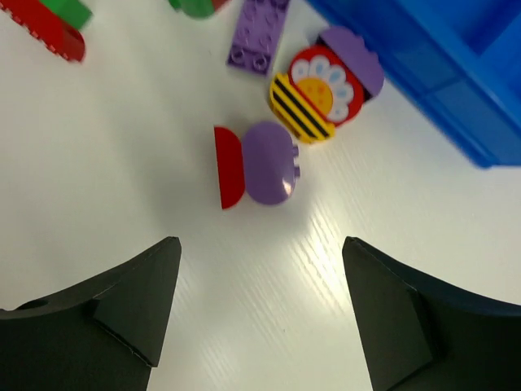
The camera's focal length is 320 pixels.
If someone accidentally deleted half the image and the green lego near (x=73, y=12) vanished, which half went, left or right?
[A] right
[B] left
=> [B] left
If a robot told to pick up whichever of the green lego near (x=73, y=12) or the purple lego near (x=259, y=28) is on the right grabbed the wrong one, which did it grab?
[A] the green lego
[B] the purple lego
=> [A] the green lego
